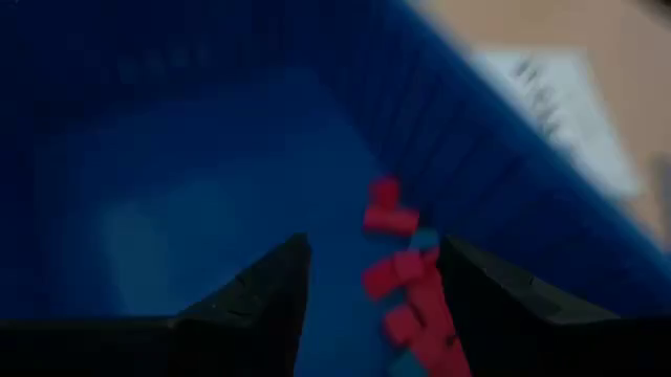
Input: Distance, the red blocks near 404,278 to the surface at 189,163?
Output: 11.8 in
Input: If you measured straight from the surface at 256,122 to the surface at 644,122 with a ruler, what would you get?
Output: 25.7 in
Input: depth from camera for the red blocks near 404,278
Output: 14.4 in
